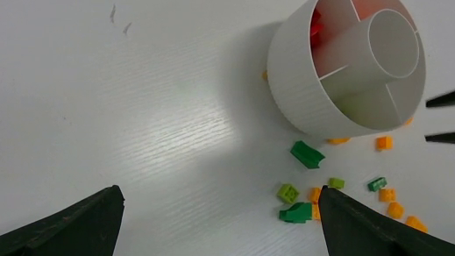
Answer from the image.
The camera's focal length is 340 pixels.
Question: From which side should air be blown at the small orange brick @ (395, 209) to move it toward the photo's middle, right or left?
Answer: Right.

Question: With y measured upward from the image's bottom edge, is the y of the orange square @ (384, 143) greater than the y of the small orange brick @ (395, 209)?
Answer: Yes.

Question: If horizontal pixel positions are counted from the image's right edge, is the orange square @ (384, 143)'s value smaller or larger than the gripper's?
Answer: Smaller.

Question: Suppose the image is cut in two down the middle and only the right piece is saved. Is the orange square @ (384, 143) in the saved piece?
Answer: Yes.

